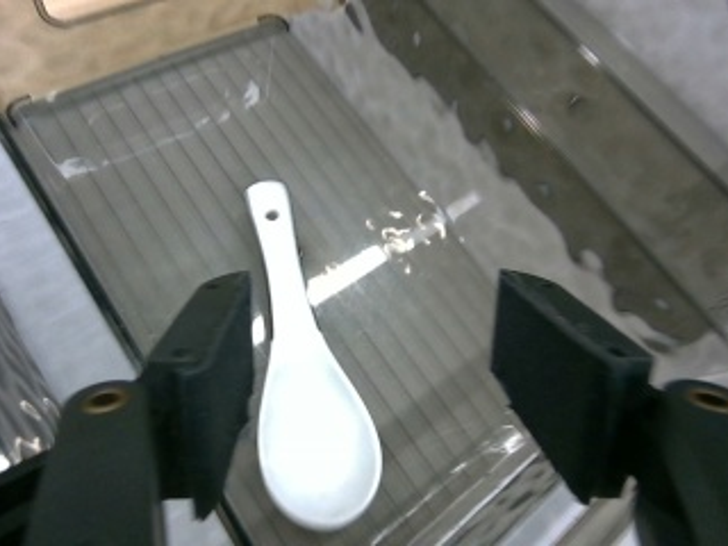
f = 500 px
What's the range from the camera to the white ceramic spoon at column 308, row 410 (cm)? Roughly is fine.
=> approximately 18 cm
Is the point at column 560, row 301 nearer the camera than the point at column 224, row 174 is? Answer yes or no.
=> yes
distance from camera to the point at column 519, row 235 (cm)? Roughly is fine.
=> approximately 21 cm
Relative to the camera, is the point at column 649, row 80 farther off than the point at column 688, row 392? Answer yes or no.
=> yes
